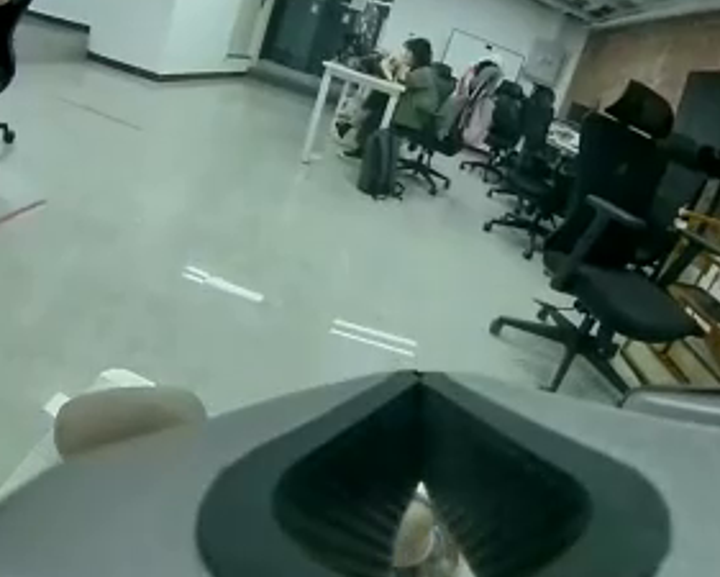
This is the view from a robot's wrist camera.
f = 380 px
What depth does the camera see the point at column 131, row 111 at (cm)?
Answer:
250.3 cm
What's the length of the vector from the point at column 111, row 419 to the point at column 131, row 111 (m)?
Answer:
2.912 m
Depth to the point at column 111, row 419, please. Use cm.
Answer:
38.2 cm
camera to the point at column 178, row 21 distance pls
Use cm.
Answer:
320.2 cm
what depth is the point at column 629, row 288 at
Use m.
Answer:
1.255 m
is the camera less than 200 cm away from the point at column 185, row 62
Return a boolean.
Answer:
false
